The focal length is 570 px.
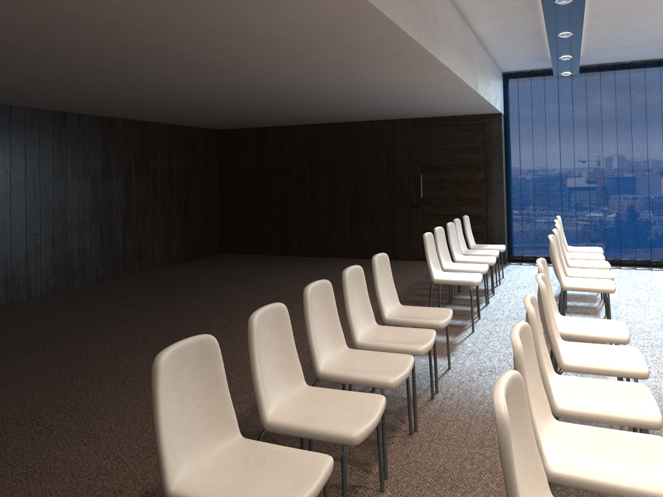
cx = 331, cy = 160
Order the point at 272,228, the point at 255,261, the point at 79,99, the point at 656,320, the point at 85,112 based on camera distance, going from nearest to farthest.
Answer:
the point at 656,320 < the point at 79,99 < the point at 85,112 < the point at 255,261 < the point at 272,228

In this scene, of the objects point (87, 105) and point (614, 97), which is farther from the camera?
point (614, 97)

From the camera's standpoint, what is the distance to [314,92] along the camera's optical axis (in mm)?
6559

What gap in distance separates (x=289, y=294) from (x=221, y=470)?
5188 mm

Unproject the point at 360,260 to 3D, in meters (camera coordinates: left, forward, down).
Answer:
(-0.52, 9.94, 1.74)

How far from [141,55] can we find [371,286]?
15.0 feet

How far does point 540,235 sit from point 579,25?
451 cm

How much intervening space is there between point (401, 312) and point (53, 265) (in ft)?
17.8

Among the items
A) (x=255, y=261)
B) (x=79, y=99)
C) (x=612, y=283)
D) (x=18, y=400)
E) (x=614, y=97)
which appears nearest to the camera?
(x=18, y=400)

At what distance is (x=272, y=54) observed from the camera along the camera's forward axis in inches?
174

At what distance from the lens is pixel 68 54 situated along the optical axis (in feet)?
14.0

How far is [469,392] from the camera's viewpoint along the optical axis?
3.88 meters

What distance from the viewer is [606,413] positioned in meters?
2.41

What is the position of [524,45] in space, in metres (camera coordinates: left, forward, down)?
(-2.53, 7.45, -1.52)

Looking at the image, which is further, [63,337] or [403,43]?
[63,337]

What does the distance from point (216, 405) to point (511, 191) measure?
7940mm

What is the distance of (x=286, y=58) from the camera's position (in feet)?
15.1

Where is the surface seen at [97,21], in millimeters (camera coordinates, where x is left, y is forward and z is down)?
(1413, 3425, -841)

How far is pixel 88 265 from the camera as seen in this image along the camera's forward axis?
8177mm

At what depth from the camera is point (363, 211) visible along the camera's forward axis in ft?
33.2

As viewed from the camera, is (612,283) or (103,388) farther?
(612,283)

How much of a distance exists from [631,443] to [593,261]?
4.63 m

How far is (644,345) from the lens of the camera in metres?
4.84
